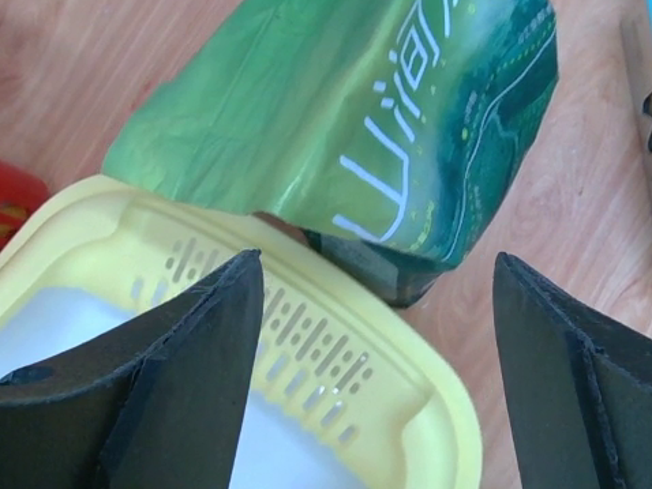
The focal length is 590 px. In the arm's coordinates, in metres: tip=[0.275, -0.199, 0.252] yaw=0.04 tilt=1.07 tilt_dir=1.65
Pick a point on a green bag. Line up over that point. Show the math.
Green bag: at (344, 120)
Going straight down, the gripper lands at: (401, 284)
Offset right in the picture ≈ -0.013 m
Offset up in the picture ≈ 0.049 m
Picture right, in the arm's axes = (cos(yaw), sin(yaw)) = (cos(0.04), sin(0.04)) = (0.999, 0.040)
Picture up, in the arm's axes = (-sin(yaw), cos(yaw)) = (-0.040, 0.999)
Move = offset right · picture right + offset up · picture up = -0.013 · (0.999, 0.040) + 0.049 · (-0.040, 0.999) = (-0.015, 0.048) m
Target = tip + move = (0.275, -0.199) + (-0.015, 0.048) = (0.260, -0.151) m
Length of the move = √((-0.015)² + 0.048²) = 0.050 m
Lined up before moving (within 0.02 m)? 0.050 ≥ 0.02, so no
